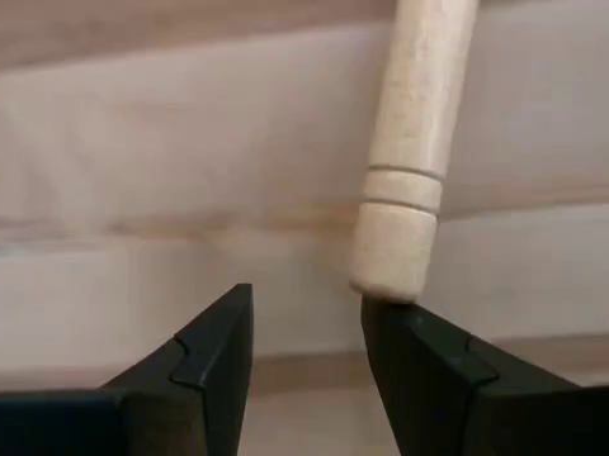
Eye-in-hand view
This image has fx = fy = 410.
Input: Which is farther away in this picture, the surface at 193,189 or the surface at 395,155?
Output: surface at 193,189
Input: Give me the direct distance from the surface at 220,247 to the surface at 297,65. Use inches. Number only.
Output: 2.2
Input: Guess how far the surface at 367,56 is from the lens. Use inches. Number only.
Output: 4.3
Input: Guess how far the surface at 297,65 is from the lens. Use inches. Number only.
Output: 4.3
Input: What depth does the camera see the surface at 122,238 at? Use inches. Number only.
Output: 4.7
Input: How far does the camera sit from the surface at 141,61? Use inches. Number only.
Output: 4.3
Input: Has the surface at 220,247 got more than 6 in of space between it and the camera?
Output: No.
